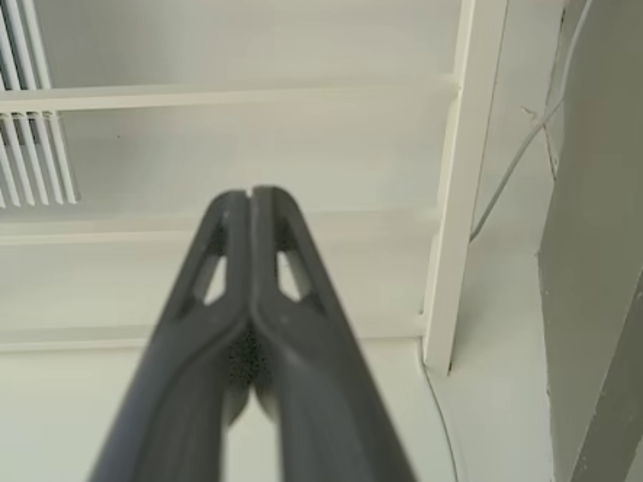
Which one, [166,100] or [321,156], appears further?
[321,156]

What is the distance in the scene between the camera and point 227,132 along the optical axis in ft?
3.507

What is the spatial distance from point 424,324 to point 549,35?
0.438 m

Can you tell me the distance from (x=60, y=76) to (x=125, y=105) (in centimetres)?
30.5

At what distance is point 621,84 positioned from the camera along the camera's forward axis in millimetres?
827

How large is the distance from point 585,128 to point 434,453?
0.495 meters

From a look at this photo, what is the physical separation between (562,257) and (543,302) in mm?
102

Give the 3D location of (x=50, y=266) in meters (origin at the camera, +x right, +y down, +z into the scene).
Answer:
(-0.407, 0.041, 1.044)

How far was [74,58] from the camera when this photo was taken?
99.2 cm

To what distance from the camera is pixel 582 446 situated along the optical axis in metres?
1.012

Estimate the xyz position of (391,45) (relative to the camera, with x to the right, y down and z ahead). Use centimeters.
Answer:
(10.2, -28.4, 103.2)

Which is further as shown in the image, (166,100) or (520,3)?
(520,3)

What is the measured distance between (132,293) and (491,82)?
588 millimetres

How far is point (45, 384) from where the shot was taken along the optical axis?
1.068 m

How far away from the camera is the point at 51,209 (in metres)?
1.029

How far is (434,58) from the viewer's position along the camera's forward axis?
1.048 metres

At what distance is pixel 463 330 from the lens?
110.1cm

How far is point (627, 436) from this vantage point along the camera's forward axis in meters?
0.999

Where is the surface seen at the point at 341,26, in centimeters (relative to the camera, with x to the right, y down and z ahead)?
(3.1, -30.6, 100.5)

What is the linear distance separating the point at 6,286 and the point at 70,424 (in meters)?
0.227
